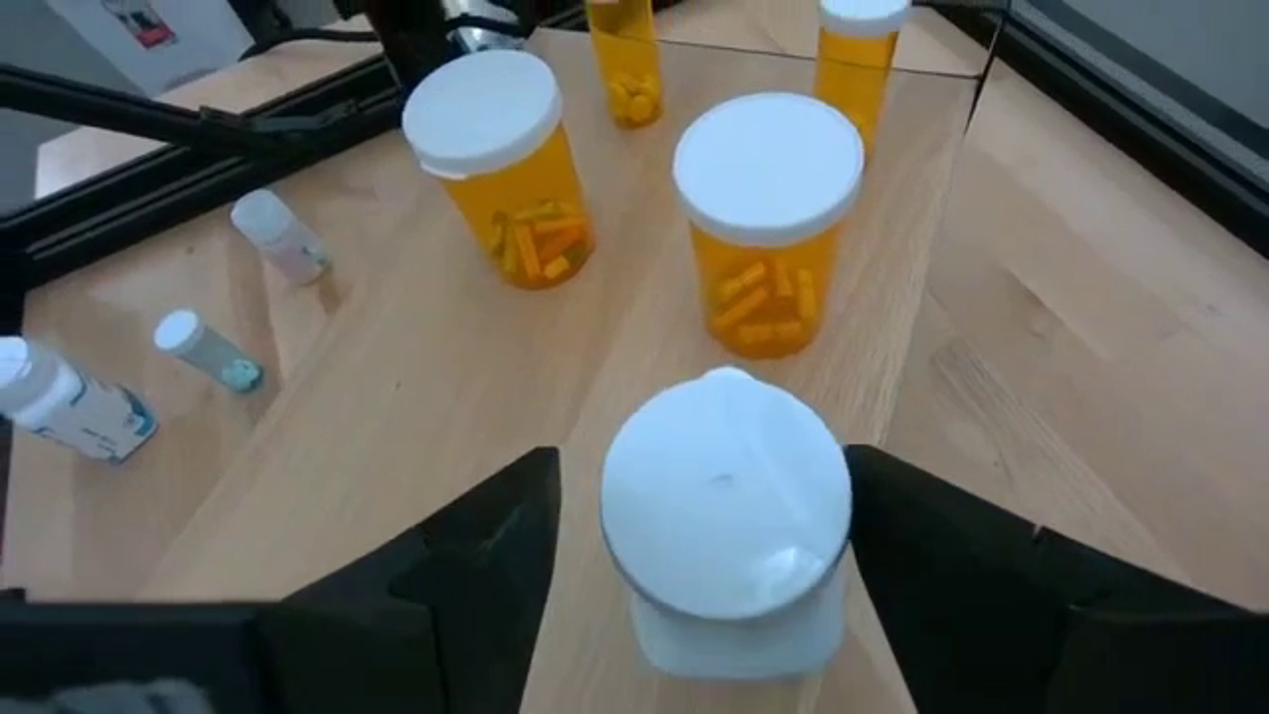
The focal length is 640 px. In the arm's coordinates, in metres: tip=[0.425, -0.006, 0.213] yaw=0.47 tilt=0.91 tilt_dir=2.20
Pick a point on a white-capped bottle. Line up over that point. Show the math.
White-capped bottle: pixel (724, 520)
Going straight down, the gripper lands at: (698, 469)
Gap right in the image ~ 0.005 m
Gap up in the image ~ -0.013 m
Image right, in the arm's axes = (cos(yaw), sin(yaw)) = (cos(0.47), sin(0.47)) = (0.892, 0.453)
Image up, in the arm's axes = (-sin(yaw), cos(yaw)) = (-0.453, 0.892)
Move = gap right * image right + gap up * image up = 0.005 * (0.892, 0.453) + (-0.013) * (-0.453, 0.892) = (0.010, -0.009) m
Goal = tip + move = (0.425, -0.006) + (0.010, -0.009) = (0.435, -0.015) m
Length of the move = sqrt(0.010**2 + (-0.009)**2) = 0.013 m
Already lined up (within 0.02 m)? 0.013 < 0.02, so yes
